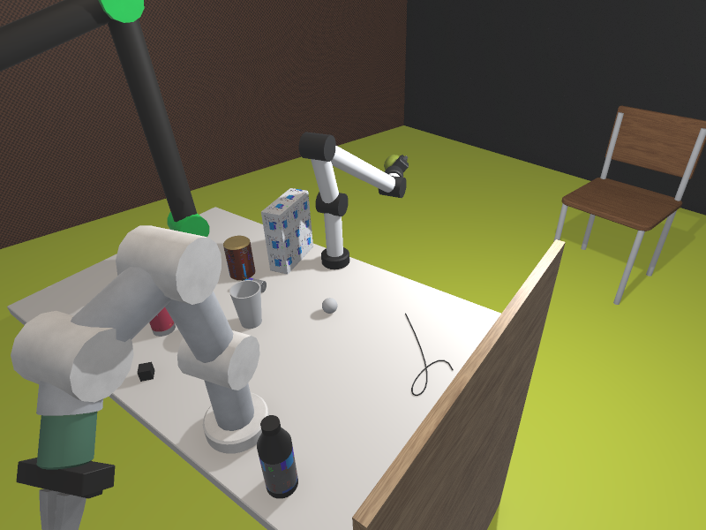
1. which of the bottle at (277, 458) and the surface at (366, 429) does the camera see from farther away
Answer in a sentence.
Of the two, the bottle at (277, 458) and the surface at (366, 429), the farther is the surface at (366, 429).
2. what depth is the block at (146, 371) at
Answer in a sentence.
By my estimate, the block at (146, 371) is 101.3 centimetres from the camera.
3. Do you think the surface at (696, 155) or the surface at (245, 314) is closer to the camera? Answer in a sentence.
The surface at (696, 155) and the surface at (245, 314) differ in depth, and the closer of them is the surface at (245, 314).
